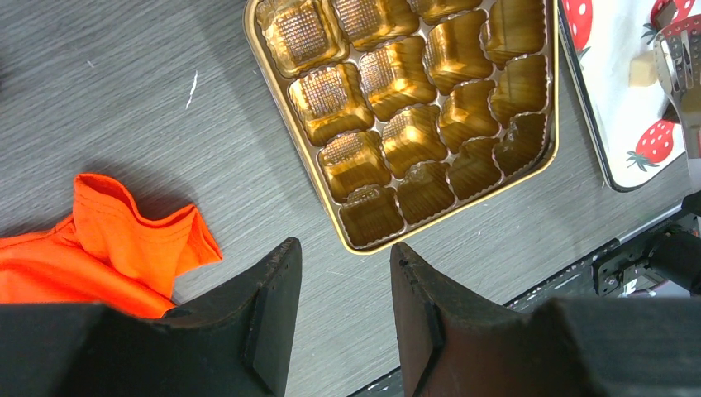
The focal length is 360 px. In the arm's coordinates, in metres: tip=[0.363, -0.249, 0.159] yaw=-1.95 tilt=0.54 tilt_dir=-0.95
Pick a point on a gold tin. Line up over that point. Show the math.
Gold tin: pixel (412, 82)
Spot straight below the gripper: (290, 151)
Offset right in the picture ≈ 0.083 m
Offset up in the picture ≈ 0.049 m
Picture right, in the arm's axes = (cos(yaw), sin(yaw)) = (cos(-1.95), sin(-1.95)) = (-0.370, -0.929)
Picture up, in the arm's axes = (-sin(yaw), cos(yaw)) = (0.929, -0.370)
Move = offset right * picture right + offset up * picture up = 0.083 * (-0.370, -0.929) + 0.049 * (0.929, -0.370) = (0.015, -0.095) m
Goal = tip + move = (0.363, -0.249) + (0.015, -0.095) = (0.378, -0.344) m
Length of the move = sqrt(0.015^2 + (-0.095)^2) = 0.096 m
Lined up before the move (within 0.02 m)? 0.096 >= 0.02, so no
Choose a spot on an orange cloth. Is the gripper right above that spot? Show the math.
Orange cloth: pixel (110, 258)
Spot straight below the gripper: (290, 151)
Offset right in the picture ≈ -0.135 m
Offset up in the picture ≈ -0.062 m
Picture right, in the arm's axes = (cos(yaw), sin(yaw)) = (cos(-1.95), sin(-1.95)) = (-0.370, -0.929)
Picture up, in the arm's axes = (-sin(yaw), cos(yaw)) = (0.929, -0.370)
Move = offset right * picture right + offset up * picture up = -0.135 * (-0.370, -0.929) + (-0.062) * (0.929, -0.370) = (-0.008, 0.148) m
Goal = tip + move = (0.363, -0.249) + (-0.008, 0.148) = (0.355, -0.101) m
Length of the move = sqrt((-0.008)^2 + 0.148^2) = 0.148 m
Lined up (within 0.02 m)? 0.148 >= 0.02, so no
